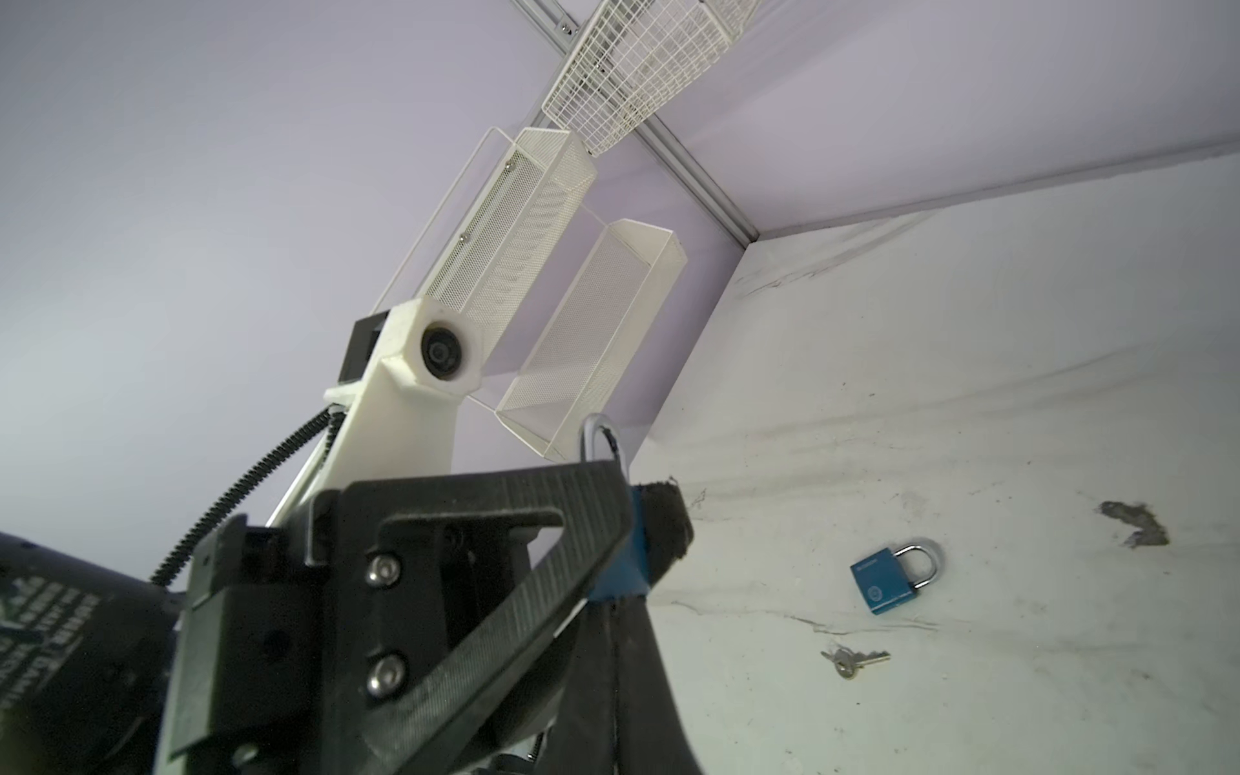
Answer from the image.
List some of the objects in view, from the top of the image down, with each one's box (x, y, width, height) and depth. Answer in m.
white wire basket: [379, 128, 218, 232]; 0.607 m
white wire basket: [495, 220, 192, 242]; 0.671 m
silver key: [821, 648, 70, 31]; 0.347 m

